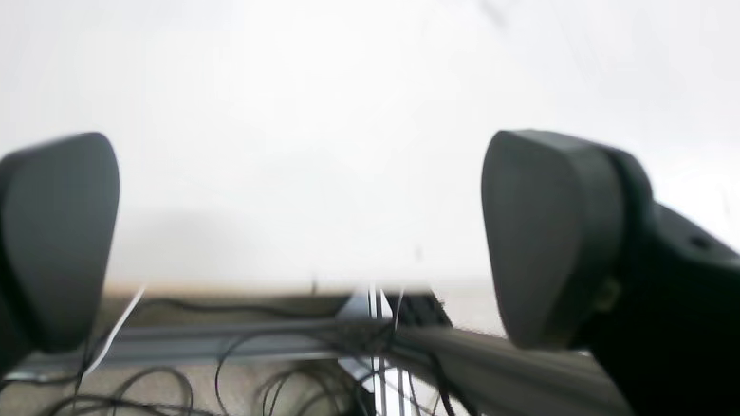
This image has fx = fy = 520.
What's the range from the camera to pixel [526, 123], in inches? A rough figure will do.
About 8 in.

In this picture, how far from the camera is pixel [729, 189], in inches? A rough figure will do.
About 8 in.

Which is closer to where the photo was taken from, pixel [327, 211] or pixel [152, 366]?
Pixel [327, 211].

Depth estimate for pixel [187, 20], please. (in inches) A rough figure will do.
About 7 in.

